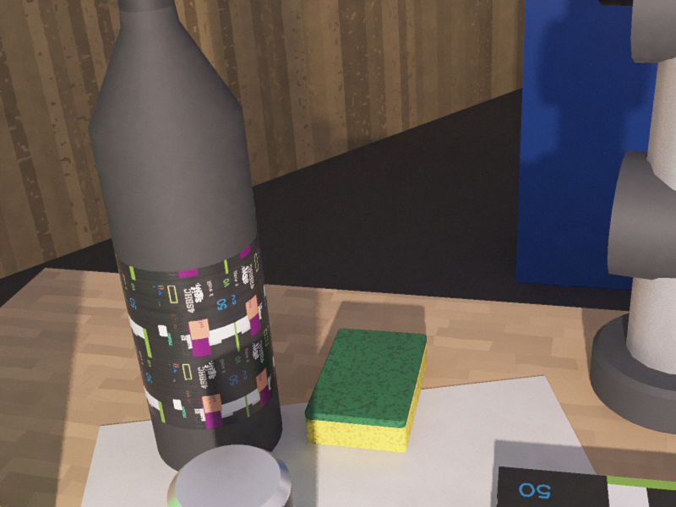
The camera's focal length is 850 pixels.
Q1. Can you tell me whether point [172, 455] or the bottle at pixel [185, 237] is closer to the camera?
A1. bottle at pixel [185, 237]

Q2. Can you tell me whether point [209, 154] or point [407, 352] is closer to the camera?
A2. point [209, 154]

Q3. Can you tell me whether point [109, 53] or the sponge at pixel [367, 390] is closer to the camera?
A3. sponge at pixel [367, 390]

Q4. Can you tell me whether point [540, 111] or point [216, 430] is closer to the camera?
A4. point [216, 430]

